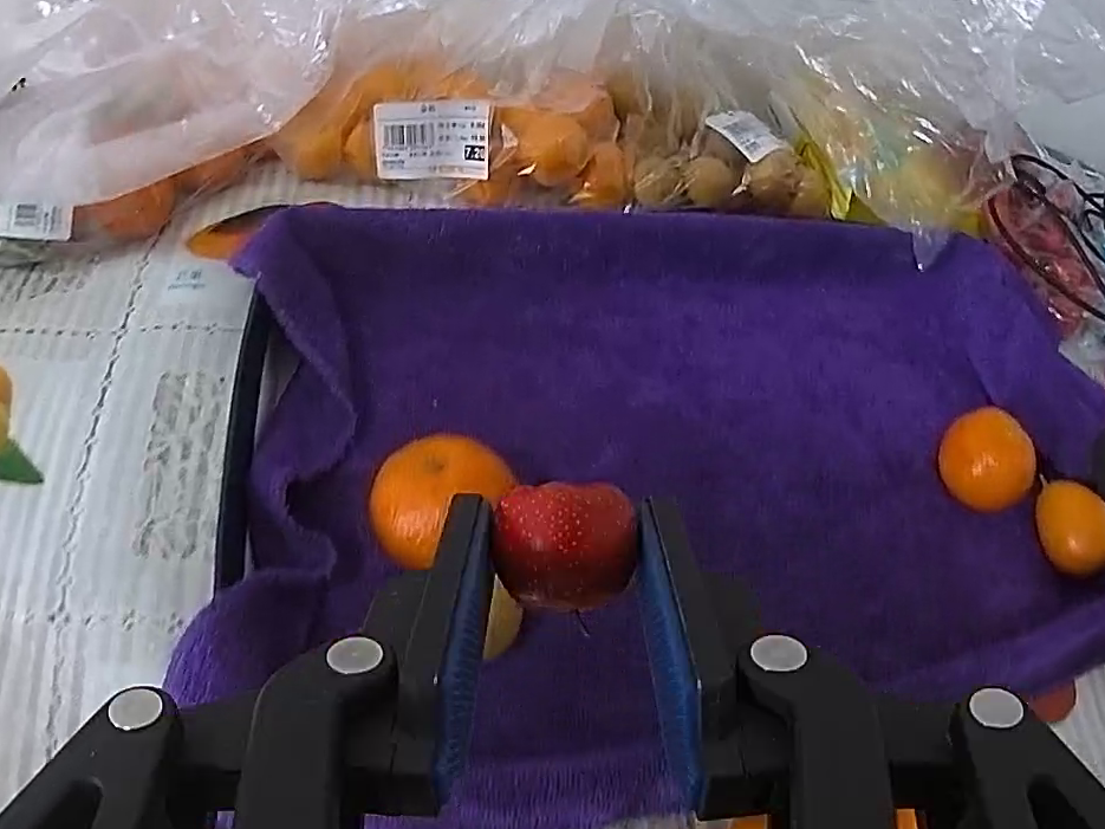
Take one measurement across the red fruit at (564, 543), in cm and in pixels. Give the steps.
Real span ≈ 2.0 cm
Endpoints: (564, 484), (564, 609)
Apparent span = 609 - 484 = 125 px
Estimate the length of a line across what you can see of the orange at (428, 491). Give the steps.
Real span ≈ 3.9 cm
Endpoints: (378, 539), (481, 443)
Apparent span = sqrt((481 - 378)^2 + (539 - 443)^2) = 141 px
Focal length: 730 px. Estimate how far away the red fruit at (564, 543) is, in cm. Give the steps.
Distance = focal length * real span / apparent span = 730 * 2.0 / 125 = 11.7 cm
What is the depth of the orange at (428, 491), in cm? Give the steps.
Distance = focal length * real span / apparent span = 730 * 3.9 / 141 = 20.2 cm
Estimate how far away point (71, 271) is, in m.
0.266
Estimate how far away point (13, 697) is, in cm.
14.7
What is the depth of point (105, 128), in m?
0.216
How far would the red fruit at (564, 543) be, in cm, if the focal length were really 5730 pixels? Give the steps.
Distance = focal length * real span / apparent span = 5730 * 2.0 / 125 = 91.7 cm
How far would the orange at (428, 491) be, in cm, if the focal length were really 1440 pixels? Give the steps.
Distance = focal length * real span / apparent span = 1440 * 3.9 / 141 = 39.8 cm
